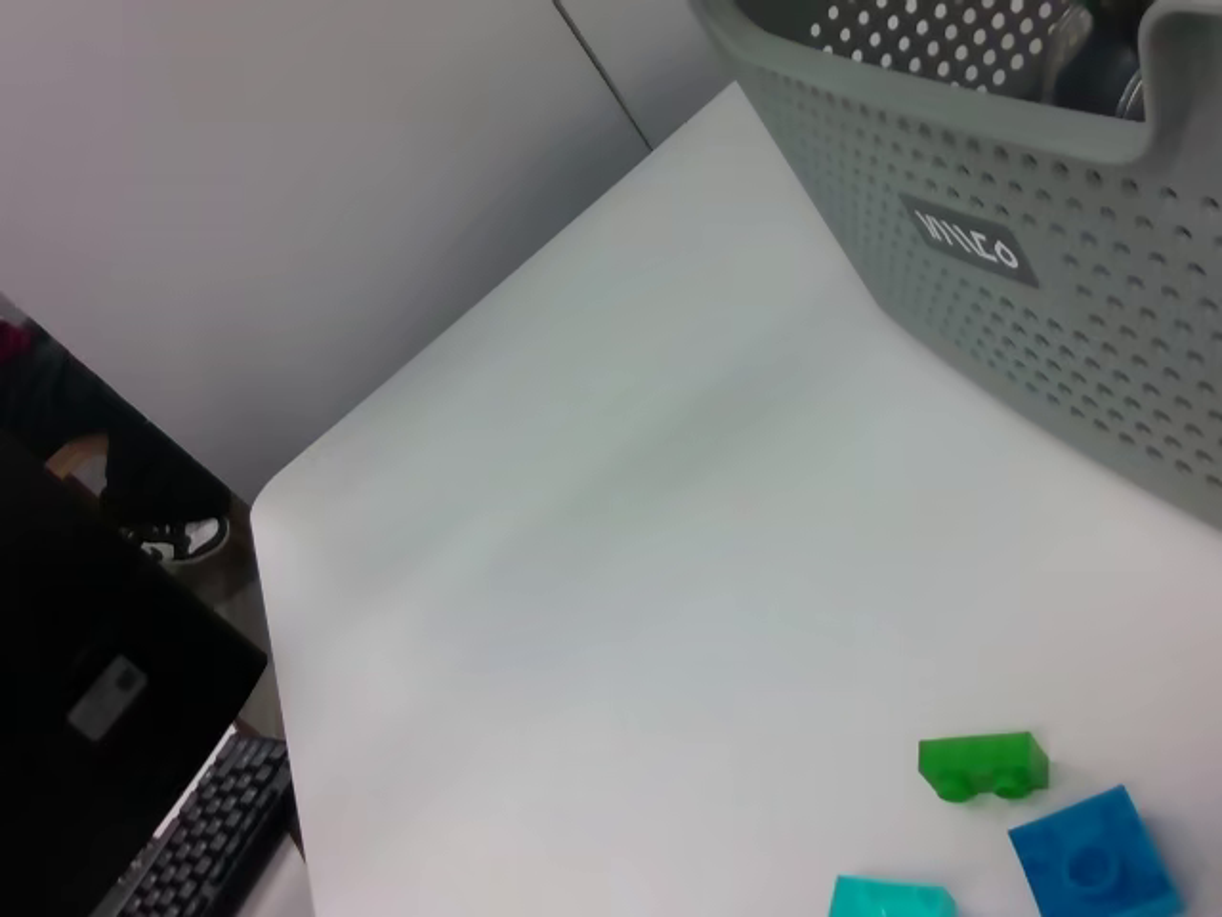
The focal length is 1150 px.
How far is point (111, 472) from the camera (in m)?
2.181
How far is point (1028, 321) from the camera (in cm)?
32.4
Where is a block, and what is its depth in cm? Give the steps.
Pixel: (1007, 765)
Edge pixels: (921, 772), (1047, 763)
Size in pixels = √((1047 − 921)² + (772 − 763)²) = 126 px
True size ≈ 3.3 cm
Distance from the camera = focal length × true size / size in pixels = 1150 × 3.3 / 126 = 30.1 cm
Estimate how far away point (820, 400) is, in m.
0.475
